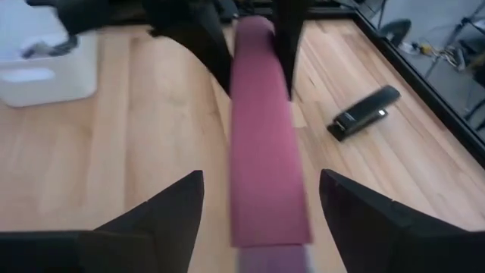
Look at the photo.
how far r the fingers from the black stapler ~12.5 inches
